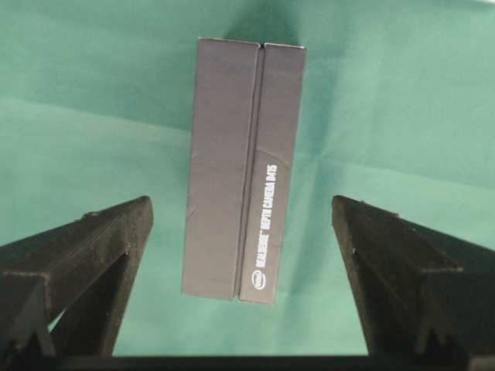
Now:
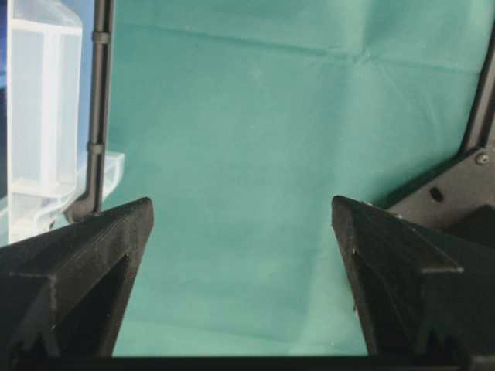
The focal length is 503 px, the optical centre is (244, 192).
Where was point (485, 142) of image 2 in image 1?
out of view
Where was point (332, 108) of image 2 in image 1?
out of view
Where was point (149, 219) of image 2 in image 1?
on the gripper
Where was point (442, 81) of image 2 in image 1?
out of view
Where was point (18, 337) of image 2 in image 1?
on the gripper
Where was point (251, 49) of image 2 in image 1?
out of view
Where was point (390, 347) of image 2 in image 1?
on the gripper
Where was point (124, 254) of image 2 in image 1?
on the gripper
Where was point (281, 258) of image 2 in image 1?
out of view
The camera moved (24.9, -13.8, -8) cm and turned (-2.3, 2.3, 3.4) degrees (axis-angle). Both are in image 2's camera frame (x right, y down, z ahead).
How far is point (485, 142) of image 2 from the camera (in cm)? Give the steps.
Match in image 1: out of view, so can't triangulate
Estimated depth ≈ 36.2 cm
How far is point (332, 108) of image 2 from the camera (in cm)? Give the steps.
Match in image 1: out of view, so can't triangulate
Estimated depth ≈ 36.6 cm
